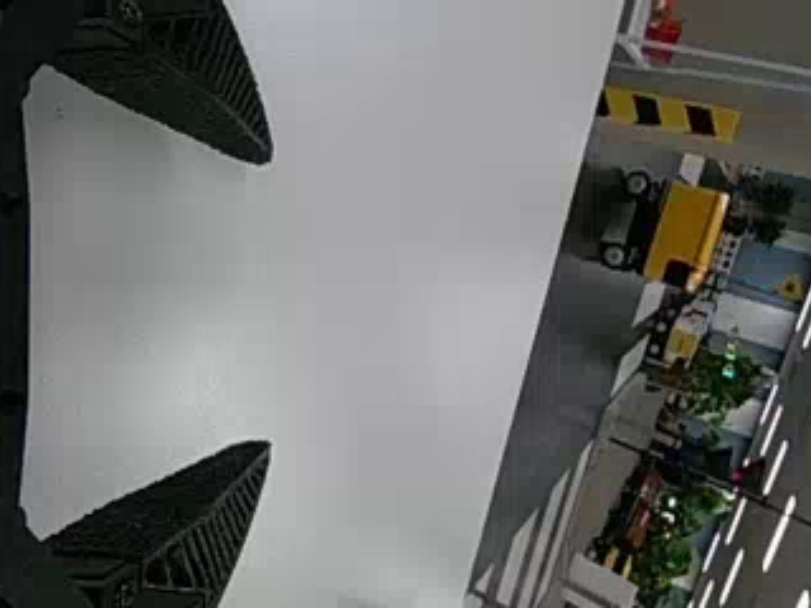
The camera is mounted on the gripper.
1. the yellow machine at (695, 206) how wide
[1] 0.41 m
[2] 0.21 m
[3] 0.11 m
[1]
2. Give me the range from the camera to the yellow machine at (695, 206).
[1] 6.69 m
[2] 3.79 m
[2]
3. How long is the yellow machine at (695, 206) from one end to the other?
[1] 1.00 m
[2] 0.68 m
[2]
